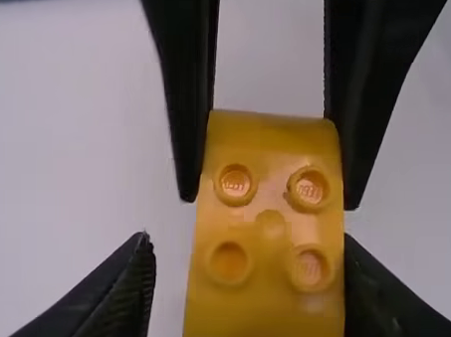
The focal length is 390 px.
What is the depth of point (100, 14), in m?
0.412
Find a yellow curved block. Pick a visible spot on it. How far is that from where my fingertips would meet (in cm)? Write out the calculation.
Where the fingertips would meet: pixel (238, 255), depth ≈ 9.5 cm
Yellow curved block: pixel (266, 273), depth ≈ 7.6 cm
Forward = object depth − fingertip depth = 7.6 − 9.5 = -1.9 cm
Right of the fingertips ≈ 0.5 cm
Down from the fingertips ≈ -0.3 cm
Straight-line distance = √(forward² + right² + down²) = √((-1.9)² + 0.5² + (-0.3)²) = 2.0 cm
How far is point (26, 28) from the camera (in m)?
0.409
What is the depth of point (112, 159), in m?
0.315
